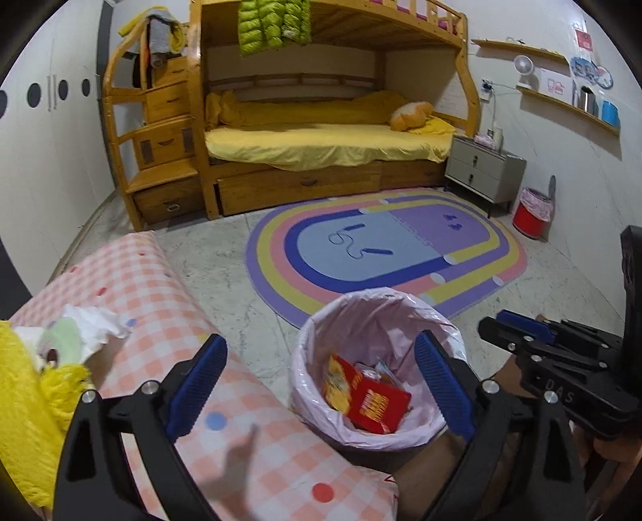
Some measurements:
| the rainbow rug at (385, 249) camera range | 39.3 in |
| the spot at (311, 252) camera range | 38.2 in |
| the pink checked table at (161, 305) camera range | 8.4 in |
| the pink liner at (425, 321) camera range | 15.5 in |
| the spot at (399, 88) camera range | 79.8 in |
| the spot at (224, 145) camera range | 38.5 in |
